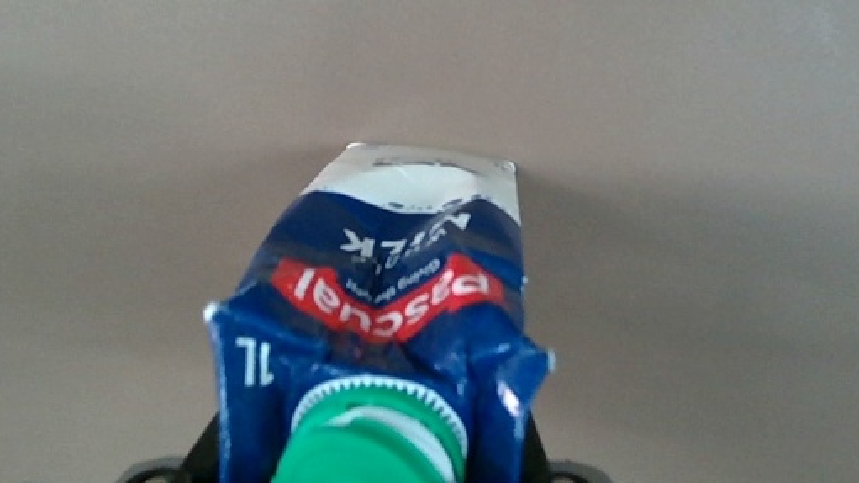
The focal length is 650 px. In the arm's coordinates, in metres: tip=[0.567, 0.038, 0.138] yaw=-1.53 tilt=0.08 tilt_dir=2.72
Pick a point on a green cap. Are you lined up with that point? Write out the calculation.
Green cap: at (370, 473)
Spot straight below the gripper: (408, 265)
Error right in the image ≈ 0.004 m
Error up in the image ≈ 0.028 m, after correcting for the viewing angle (in raw pixels, the point is below the landing spot)
Image right, in the arm's axes = (cos(yaw), sin(yaw)) = (cos(-1.53), sin(-1.53)) = (0.041, -0.999)
Image up, in the arm's axes = (-sin(yaw), cos(yaw)) = (0.999, 0.041)
Move = error right × image right + error up × image up = 0.004 × (0.041, -0.999) + 0.028 × (0.999, 0.041) = (0.028, -0.003) m
New position = tip + move = (0.567, 0.038) + (0.028, -0.003) = (0.595, 0.035) m
Length of the move = √(0.028² + (-0.003)²) = 0.028 m
Lined up (within 0.02 m)? 0.028 ≥ 0.02, so no
